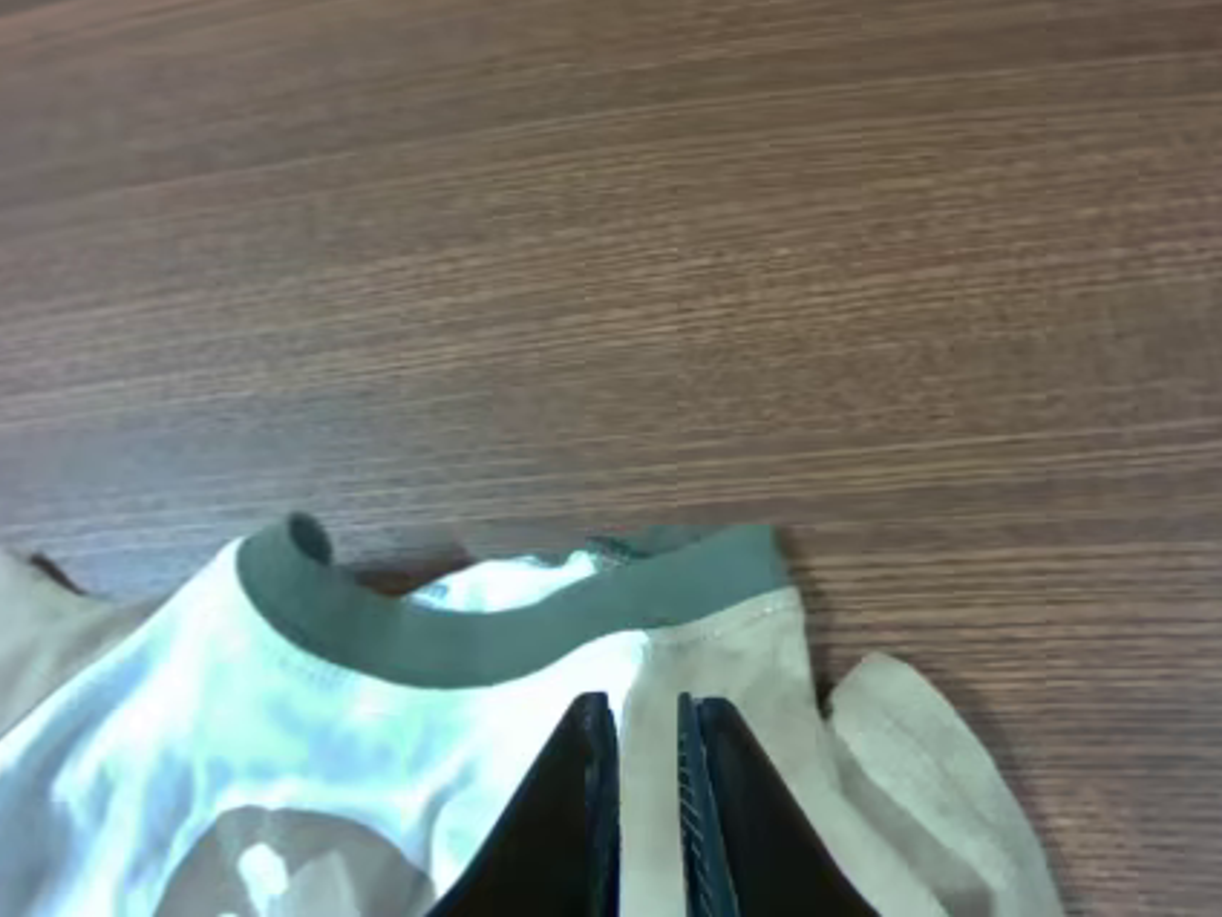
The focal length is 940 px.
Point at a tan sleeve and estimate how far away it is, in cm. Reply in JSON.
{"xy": [917, 771], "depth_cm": 17.3}
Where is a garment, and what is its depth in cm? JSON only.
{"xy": [246, 745], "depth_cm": 20.0}
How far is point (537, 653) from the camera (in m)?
0.197
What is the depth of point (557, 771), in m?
0.074
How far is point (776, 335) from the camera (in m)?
0.227
